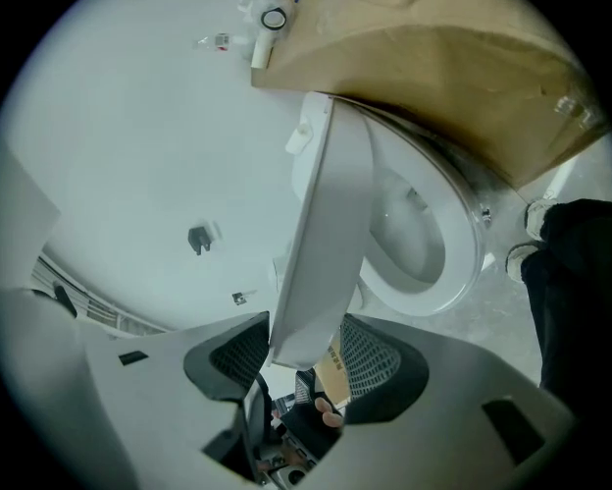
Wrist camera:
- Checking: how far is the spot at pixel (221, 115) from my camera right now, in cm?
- 44.5 centimeters.
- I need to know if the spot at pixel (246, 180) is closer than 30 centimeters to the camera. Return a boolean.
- False
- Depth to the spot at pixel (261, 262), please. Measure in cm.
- 140.9 centimeters.
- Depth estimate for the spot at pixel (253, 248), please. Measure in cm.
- 120.9 centimeters.
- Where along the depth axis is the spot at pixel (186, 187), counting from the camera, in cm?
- 60.8 centimeters.
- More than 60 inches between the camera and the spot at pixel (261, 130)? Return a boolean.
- False
